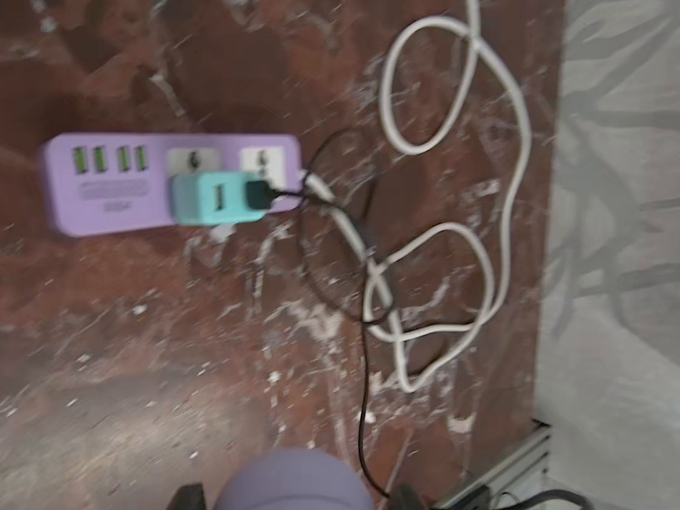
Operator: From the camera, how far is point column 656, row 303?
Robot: 66.2 centimeters
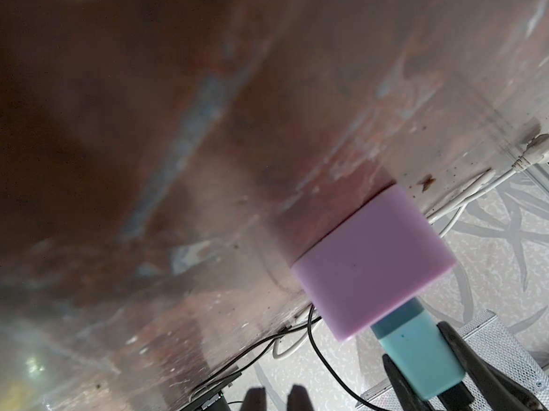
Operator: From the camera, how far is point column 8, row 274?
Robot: 3.2 centimeters
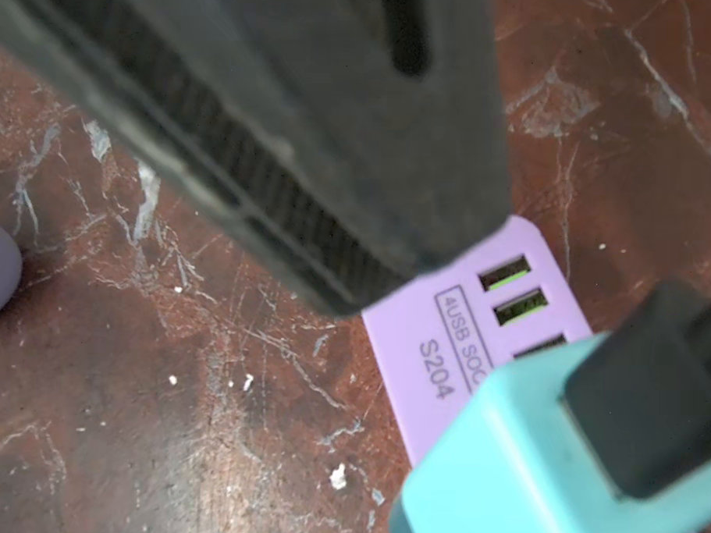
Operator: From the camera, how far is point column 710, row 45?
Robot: 17.1 centimeters
